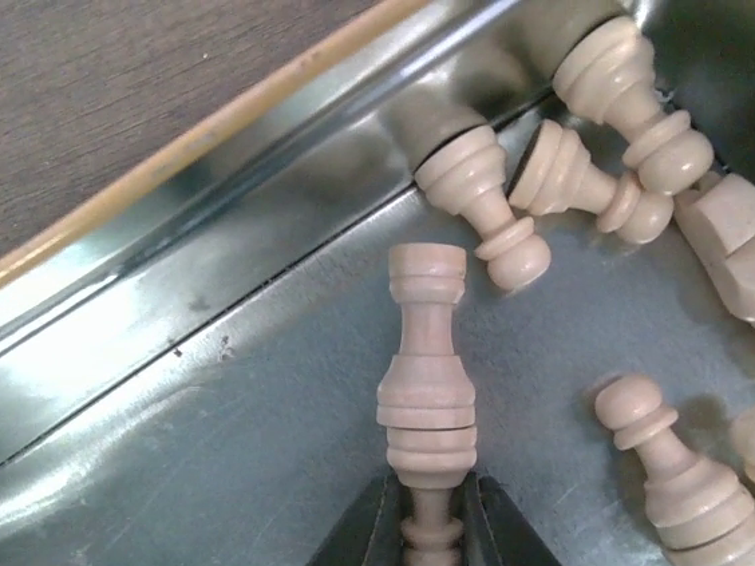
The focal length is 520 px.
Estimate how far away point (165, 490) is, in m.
0.10
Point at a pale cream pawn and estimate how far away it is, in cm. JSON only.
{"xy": [426, 394], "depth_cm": 8.6}
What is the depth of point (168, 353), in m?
0.10
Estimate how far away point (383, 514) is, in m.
0.08
